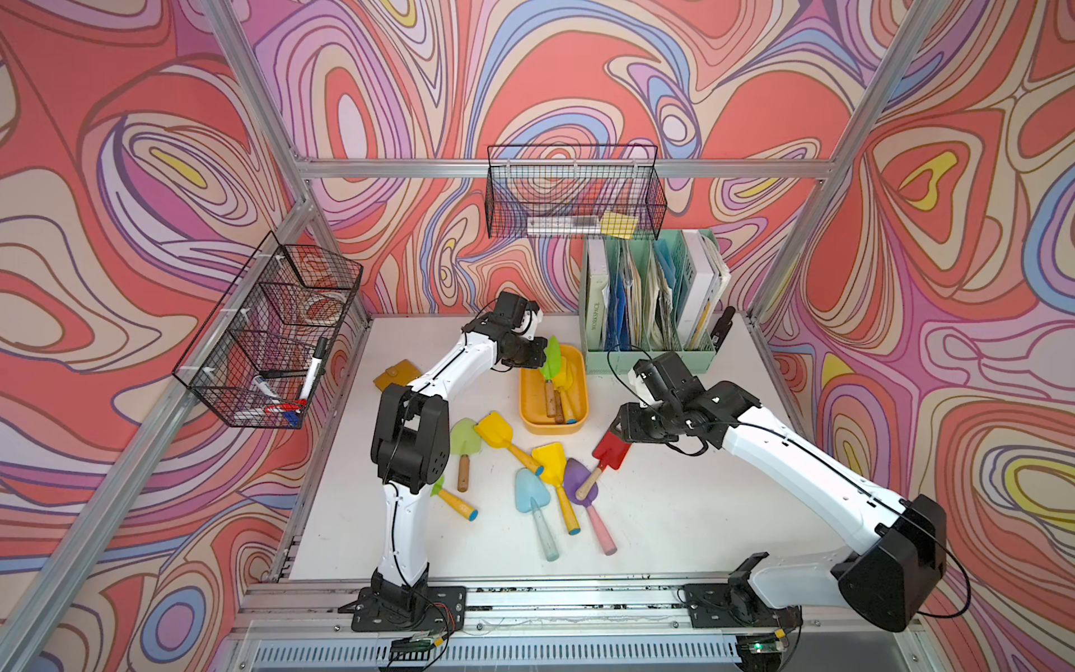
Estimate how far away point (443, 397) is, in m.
0.564
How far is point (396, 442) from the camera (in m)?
0.562
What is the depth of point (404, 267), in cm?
114.2
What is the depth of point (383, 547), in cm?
62.8
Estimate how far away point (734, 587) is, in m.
0.673
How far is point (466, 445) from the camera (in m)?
0.958
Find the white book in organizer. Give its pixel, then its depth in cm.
(706, 293), 98.6 cm
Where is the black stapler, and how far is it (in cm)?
(724, 324), 117.1 cm
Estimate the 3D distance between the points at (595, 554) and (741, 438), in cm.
44.1
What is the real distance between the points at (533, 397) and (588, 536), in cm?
34.7
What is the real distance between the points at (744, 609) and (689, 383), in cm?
38.5
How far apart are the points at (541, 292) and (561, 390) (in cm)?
32.7
